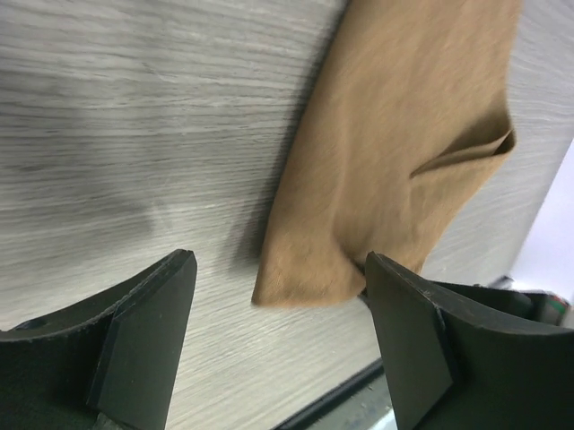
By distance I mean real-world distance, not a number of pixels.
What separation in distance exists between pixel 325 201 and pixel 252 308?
8.3 centimetres

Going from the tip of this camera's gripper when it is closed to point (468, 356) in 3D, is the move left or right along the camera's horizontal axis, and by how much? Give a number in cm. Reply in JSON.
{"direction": "right", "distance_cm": 3.9}

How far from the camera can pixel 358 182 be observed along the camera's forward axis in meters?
0.23

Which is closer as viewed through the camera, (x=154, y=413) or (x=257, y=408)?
(x=154, y=413)

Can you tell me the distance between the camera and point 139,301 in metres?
0.09

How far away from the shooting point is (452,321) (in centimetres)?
7.7

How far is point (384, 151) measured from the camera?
241mm

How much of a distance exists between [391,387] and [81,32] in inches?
6.11

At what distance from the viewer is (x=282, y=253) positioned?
0.672ft

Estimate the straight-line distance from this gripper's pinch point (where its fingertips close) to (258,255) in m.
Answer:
0.06

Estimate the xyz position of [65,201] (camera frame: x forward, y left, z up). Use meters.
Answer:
(0.131, 0.083, 0.006)

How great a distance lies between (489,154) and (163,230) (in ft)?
1.01

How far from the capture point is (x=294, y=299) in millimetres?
218

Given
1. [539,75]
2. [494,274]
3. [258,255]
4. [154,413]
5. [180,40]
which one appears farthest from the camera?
[494,274]

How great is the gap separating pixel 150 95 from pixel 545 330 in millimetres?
141

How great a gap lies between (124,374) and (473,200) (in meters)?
0.41

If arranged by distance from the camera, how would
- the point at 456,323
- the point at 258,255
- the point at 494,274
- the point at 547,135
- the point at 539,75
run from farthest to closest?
the point at 494,274
the point at 547,135
the point at 539,75
the point at 258,255
the point at 456,323

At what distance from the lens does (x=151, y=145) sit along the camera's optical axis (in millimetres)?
143

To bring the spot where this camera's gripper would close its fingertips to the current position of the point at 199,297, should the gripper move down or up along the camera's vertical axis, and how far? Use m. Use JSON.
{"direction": "down", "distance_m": 0.026}

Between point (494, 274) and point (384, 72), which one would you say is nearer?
point (384, 72)

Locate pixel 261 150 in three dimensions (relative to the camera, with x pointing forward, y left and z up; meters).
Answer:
(0.180, 0.013, 0.034)

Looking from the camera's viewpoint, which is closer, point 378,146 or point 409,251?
point 378,146

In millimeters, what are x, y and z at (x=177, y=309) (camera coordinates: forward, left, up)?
(124, 39, -33)

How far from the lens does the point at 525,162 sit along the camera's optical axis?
0.47m

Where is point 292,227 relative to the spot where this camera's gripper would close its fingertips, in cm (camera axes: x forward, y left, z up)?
(5.4, -0.6, 1.2)

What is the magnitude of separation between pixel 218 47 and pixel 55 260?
0.11 m

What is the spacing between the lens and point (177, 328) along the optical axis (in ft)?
0.40
